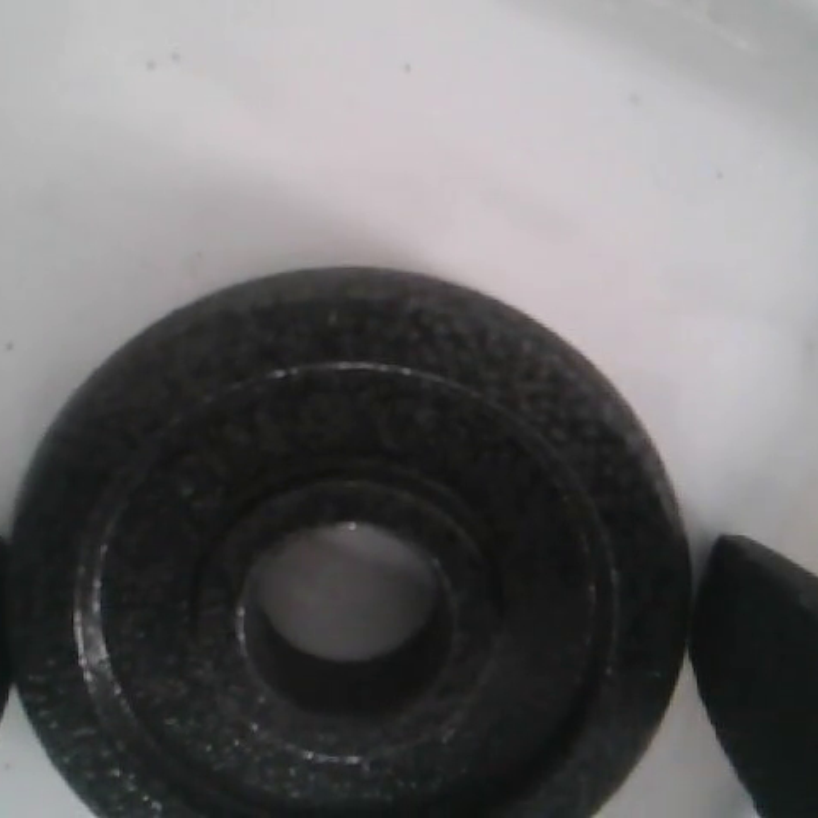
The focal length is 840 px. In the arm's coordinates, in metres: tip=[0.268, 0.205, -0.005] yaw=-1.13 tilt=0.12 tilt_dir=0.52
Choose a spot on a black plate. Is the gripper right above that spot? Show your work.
Black plate: pixel (355, 443)
Going straight down, the gripper lands at: (363, 596)
Error right in the image ≈ -0.002 m
Error up in the image ≈ 0.027 m
Image right, in the arm's axes = (cos(yaw), sin(yaw)) = (cos(-1.13), sin(-1.13)) = (0.427, -0.904)
Image up, in the arm's axes = (-sin(yaw), cos(yaw)) = (0.904, 0.427)
Move = error right × image right + error up × image up = -0.002 × (0.427, -0.904) + 0.027 × (0.904, 0.427) = (0.024, 0.013) m
New position = tip + move = (0.268, 0.205) + (0.024, 0.013) = (0.292, 0.218) m
Length of the move = √(0.024² + 0.013²) = 0.027 m
Lined up (within 0.02 m)? 0.027 ≥ 0.02, so no
